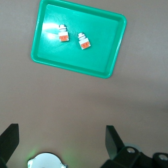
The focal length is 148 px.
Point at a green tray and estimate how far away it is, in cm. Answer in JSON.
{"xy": [101, 58], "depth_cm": 61.4}
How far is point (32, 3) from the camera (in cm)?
57.4
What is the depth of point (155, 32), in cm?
58.7
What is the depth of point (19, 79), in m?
0.640
